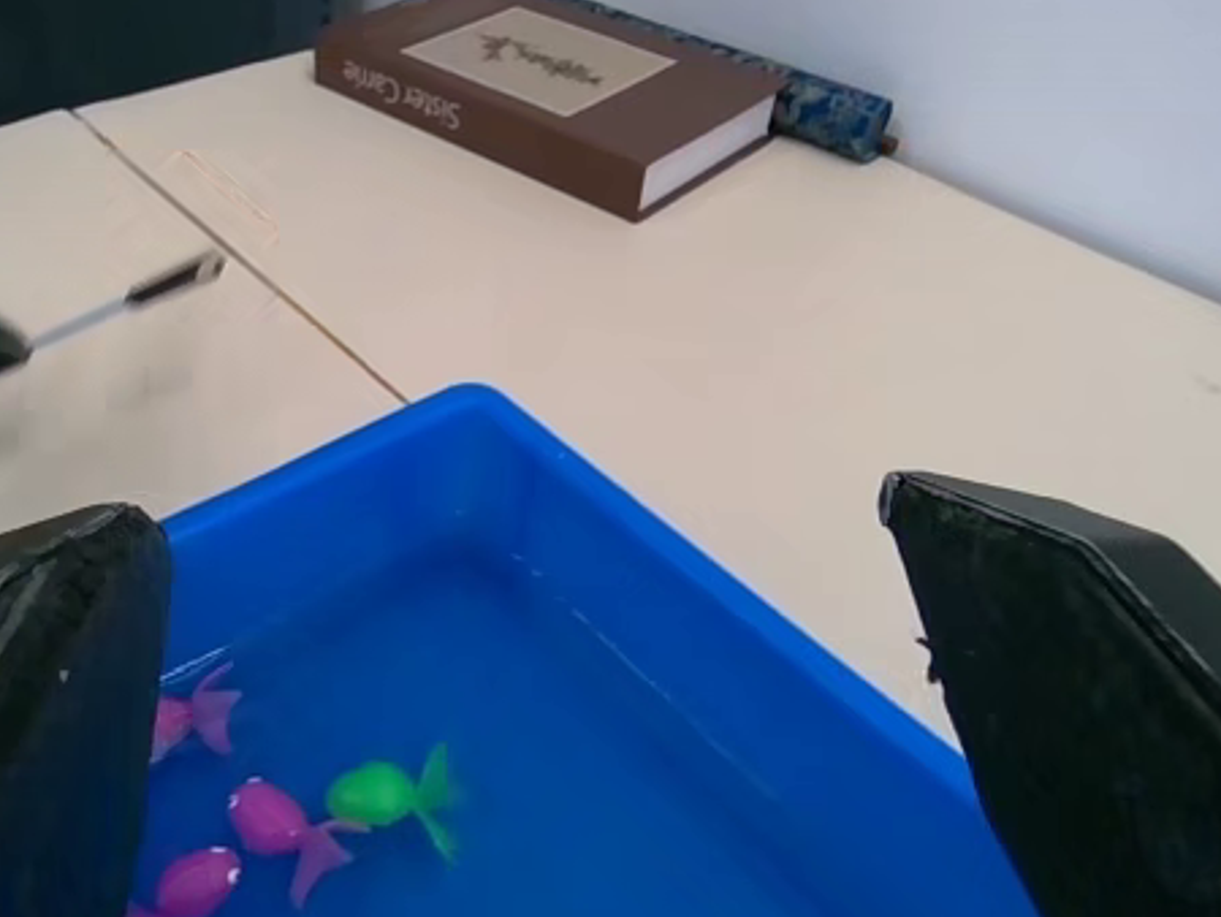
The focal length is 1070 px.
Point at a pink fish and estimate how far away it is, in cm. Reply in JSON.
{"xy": [269, 820], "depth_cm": 27.9}
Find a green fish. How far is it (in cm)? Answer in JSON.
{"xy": [378, 793], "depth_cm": 29.1}
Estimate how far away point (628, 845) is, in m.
0.293
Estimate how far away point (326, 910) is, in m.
0.271
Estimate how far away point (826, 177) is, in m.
0.650
